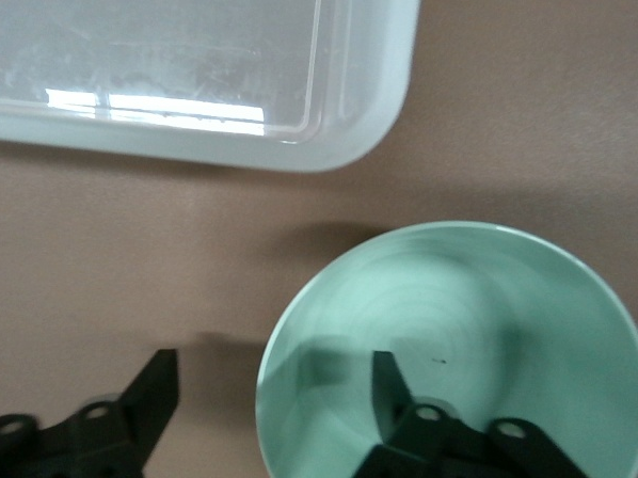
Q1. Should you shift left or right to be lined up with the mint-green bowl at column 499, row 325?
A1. The answer is right.

